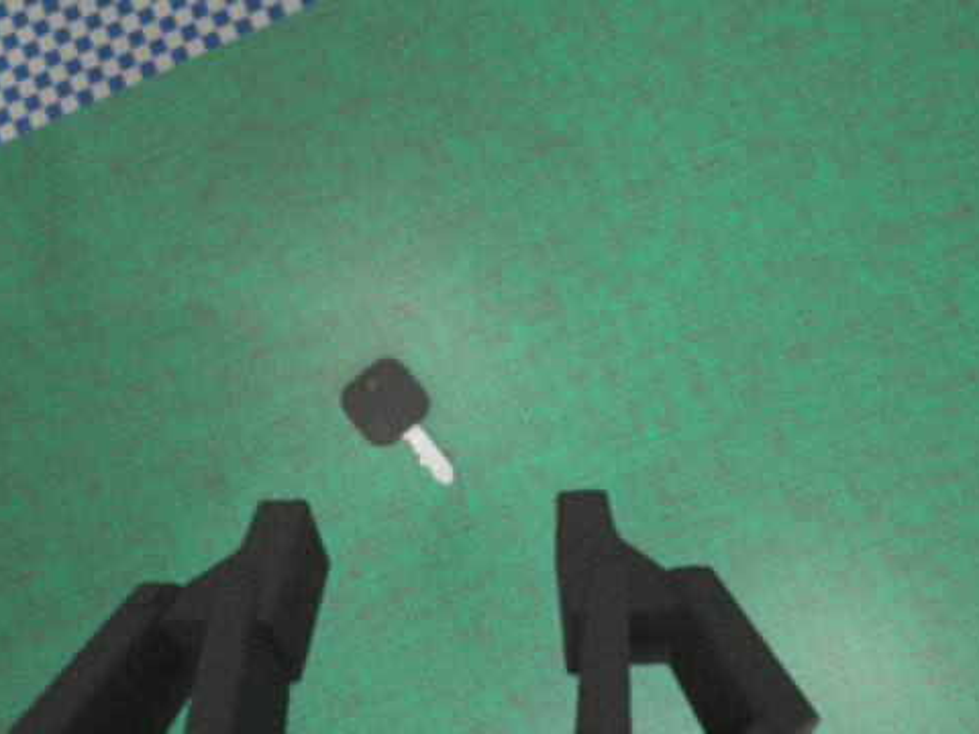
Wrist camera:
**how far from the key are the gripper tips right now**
The key lies roughly 9.0 cm from the fingertips.

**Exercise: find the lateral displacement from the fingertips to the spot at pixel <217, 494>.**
Measured left/right from the fingertips, the spot at pixel <217, 494> sits 9.0 cm to the left.

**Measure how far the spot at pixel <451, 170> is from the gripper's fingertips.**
Measured at the fingertips, my distance to the spot at pixel <451, 170> is 14.1 cm.

